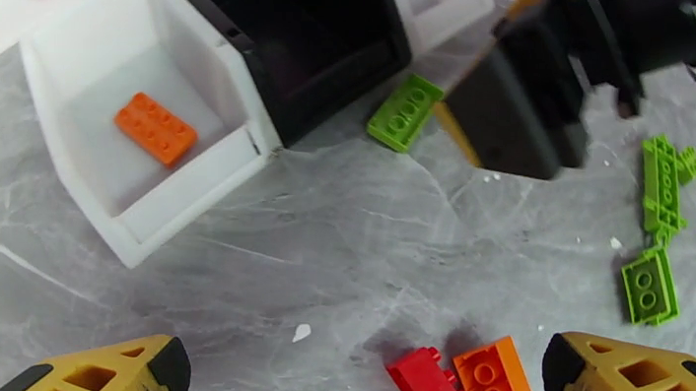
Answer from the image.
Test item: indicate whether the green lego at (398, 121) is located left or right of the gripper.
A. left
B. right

B.

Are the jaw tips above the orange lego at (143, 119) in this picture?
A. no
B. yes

A.

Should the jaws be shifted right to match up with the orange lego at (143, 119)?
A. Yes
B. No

B.

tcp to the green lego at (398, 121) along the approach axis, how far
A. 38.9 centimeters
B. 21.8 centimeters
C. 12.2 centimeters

B.

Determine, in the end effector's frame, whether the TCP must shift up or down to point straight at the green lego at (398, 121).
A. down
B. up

A.

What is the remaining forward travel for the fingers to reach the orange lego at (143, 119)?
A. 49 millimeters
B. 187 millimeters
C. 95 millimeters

B.

